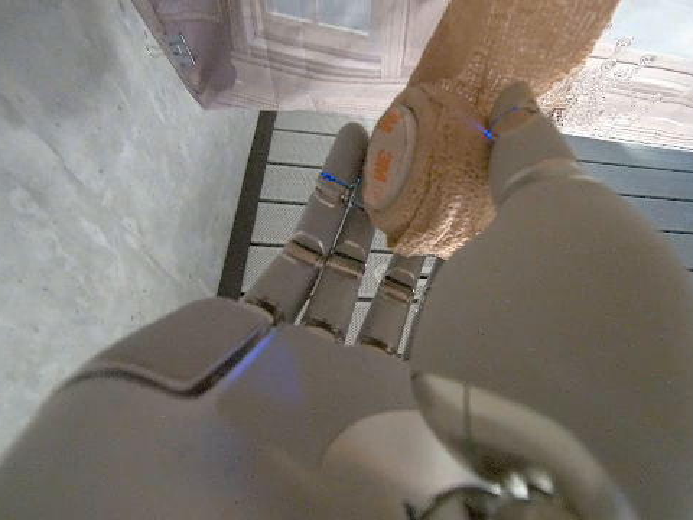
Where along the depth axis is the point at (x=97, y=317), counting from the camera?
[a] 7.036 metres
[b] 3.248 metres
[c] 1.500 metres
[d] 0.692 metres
[d]
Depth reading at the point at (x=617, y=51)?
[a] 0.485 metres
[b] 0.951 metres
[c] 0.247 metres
[a]
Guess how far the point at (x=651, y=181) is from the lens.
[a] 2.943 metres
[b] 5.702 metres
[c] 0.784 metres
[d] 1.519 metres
[d]
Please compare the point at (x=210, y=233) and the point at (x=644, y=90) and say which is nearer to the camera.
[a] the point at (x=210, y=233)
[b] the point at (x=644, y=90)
[b]
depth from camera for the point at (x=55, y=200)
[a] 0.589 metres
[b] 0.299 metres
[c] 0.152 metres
[a]
